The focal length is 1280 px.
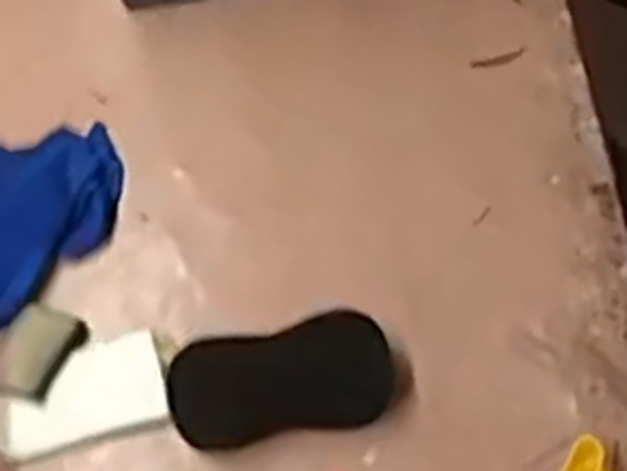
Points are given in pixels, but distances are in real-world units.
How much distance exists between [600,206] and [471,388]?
0.464 feet

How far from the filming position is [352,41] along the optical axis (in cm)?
86.4

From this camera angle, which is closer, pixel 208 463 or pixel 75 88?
pixel 208 463

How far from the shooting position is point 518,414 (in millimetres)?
718

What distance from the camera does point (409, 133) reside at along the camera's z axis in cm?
82.5

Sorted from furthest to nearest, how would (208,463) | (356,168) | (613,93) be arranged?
(613,93) → (356,168) → (208,463)

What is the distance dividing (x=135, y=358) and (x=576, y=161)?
0.969 ft

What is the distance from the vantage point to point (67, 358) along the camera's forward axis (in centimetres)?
76.5

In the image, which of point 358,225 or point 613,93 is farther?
point 613,93

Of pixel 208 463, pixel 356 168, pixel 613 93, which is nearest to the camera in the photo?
pixel 208 463

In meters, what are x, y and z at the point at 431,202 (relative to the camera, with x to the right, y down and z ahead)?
(0.073, -0.021, 0.791)

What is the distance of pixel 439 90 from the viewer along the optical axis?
2.743 ft

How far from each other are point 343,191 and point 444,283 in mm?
91

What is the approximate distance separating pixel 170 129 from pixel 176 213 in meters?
0.067

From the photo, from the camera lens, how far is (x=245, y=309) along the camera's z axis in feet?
2.470

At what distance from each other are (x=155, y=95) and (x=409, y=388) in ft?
0.903

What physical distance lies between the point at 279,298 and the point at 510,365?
141mm

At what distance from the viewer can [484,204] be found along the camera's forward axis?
0.785 meters

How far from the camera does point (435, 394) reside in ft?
2.389

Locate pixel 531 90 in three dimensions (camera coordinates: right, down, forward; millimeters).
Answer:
(142, -94, 822)

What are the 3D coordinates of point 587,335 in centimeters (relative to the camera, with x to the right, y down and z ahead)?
(15.8, 5.8, 73.1)

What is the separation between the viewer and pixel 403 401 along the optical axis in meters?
0.731

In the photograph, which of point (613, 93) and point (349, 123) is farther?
point (613, 93)
